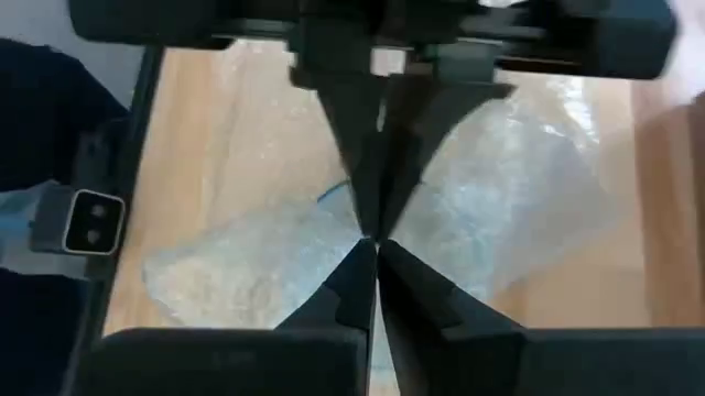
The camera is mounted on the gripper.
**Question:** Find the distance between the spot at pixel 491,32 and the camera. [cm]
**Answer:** Roughly 10.4 cm from the viewpoint.

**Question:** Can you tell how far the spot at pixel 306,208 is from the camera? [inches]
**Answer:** Looks like 10.1 in.

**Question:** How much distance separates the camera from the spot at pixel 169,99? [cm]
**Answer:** The depth is 27.8 cm.

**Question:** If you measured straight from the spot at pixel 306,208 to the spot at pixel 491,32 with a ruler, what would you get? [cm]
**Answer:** 17.7 cm or so.

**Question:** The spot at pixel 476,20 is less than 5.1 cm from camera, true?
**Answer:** Nope.

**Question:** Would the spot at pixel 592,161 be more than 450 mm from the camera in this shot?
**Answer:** Nope.

